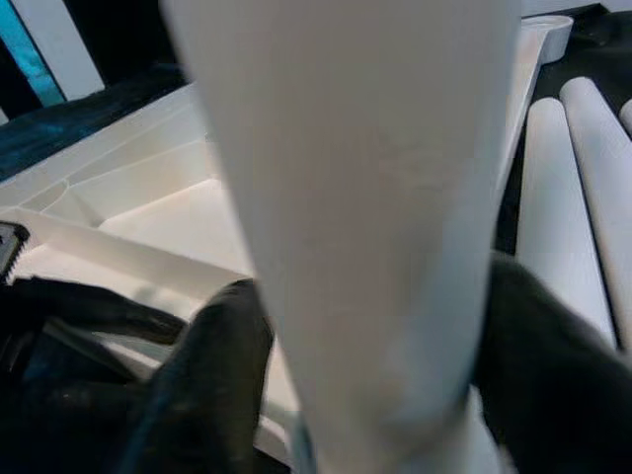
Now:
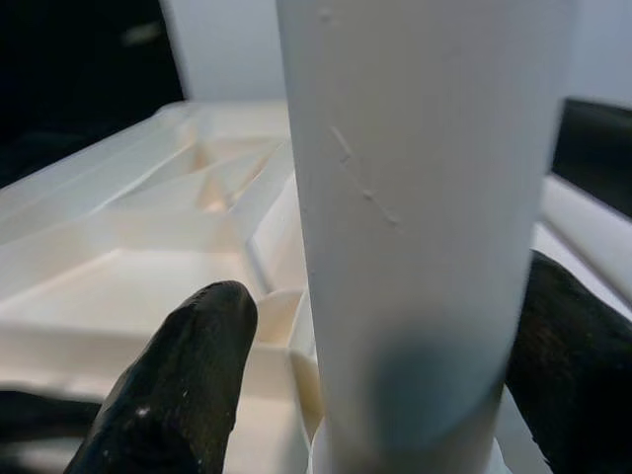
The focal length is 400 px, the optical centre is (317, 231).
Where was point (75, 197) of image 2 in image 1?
[183, 127]
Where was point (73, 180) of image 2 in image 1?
[184, 111]
